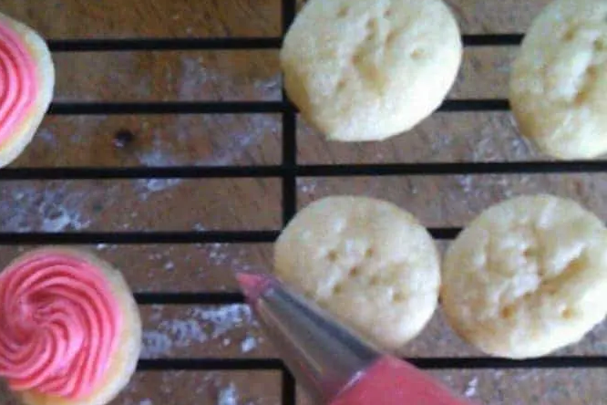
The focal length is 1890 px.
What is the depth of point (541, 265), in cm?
40.7
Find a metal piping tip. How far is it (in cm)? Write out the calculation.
Pixel: (308, 338)
Endpoints: (241, 273), (353, 381)
Apparent span = √((353 − 241)² + (381 − 273)²) = 156 px
True span ≈ 3.3 cm
Distance = focal length × true span ÷ apparent span = 1890 × 3.3 ÷ 156 = 40.0 cm
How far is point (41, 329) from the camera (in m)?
0.405
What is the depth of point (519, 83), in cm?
41.6
